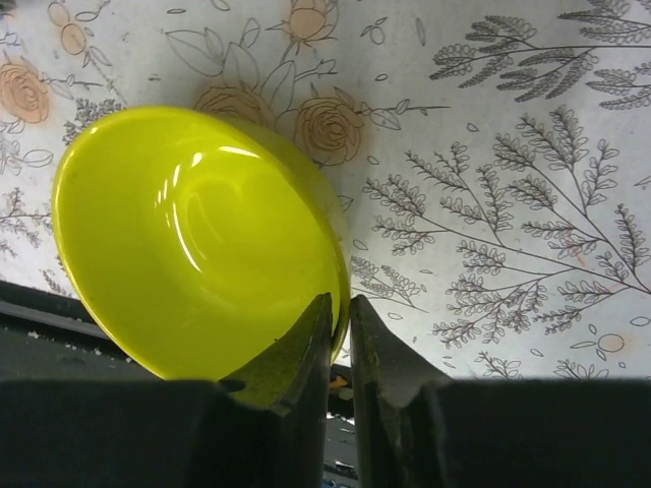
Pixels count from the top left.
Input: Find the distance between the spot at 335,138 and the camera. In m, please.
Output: Looks like 0.168 metres.
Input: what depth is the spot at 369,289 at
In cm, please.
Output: Approximately 19.3 centimetres.
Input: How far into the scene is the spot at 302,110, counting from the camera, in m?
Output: Roughly 0.167 metres from the viewpoint.
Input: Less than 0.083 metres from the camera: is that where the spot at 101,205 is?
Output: no
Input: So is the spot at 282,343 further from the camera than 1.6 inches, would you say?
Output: yes
